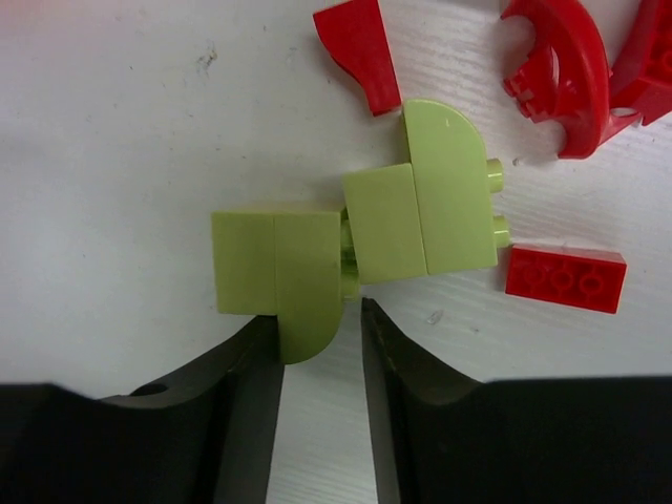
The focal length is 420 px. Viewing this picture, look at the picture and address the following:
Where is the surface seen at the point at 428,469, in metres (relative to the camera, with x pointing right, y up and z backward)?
(0.011, -0.027, -0.051)

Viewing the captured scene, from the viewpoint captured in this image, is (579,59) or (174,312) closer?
(579,59)

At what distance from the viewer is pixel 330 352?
6.32 inches

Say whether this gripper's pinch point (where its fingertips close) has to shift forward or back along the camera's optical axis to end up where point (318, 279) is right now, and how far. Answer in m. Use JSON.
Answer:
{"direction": "back", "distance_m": 0.028}

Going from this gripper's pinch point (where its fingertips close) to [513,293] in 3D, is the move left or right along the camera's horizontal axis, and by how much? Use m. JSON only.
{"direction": "right", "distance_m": 0.063}

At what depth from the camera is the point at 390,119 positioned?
0.137m

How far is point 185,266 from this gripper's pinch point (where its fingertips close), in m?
0.057

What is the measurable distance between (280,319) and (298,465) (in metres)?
0.087

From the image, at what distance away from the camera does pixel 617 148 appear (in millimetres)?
130

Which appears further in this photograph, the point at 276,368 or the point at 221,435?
the point at 276,368

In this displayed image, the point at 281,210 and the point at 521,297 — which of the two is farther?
the point at 521,297

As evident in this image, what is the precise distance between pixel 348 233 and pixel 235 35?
0.079m

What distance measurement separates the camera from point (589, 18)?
0.094 meters

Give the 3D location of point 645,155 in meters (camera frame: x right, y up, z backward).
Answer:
(0.097, 0.031, -0.129)

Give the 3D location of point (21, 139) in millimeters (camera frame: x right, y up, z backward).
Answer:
(-122, 45, -157)

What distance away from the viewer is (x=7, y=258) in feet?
0.560

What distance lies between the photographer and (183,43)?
14.1 centimetres

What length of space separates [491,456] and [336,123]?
125 millimetres

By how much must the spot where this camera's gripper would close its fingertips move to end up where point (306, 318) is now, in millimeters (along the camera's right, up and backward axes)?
(-4, 0, 25)

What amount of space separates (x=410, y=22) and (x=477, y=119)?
0.122 feet

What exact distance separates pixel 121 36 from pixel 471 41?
0.390ft

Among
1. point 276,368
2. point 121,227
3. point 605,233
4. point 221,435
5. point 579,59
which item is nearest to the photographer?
point 221,435

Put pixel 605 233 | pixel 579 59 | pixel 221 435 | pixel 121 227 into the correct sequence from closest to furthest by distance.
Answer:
pixel 221 435 < pixel 579 59 < pixel 605 233 < pixel 121 227

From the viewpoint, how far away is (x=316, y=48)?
0.136 m

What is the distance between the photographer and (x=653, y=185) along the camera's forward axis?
131 mm

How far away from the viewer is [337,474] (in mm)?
172

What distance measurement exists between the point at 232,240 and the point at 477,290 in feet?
0.280
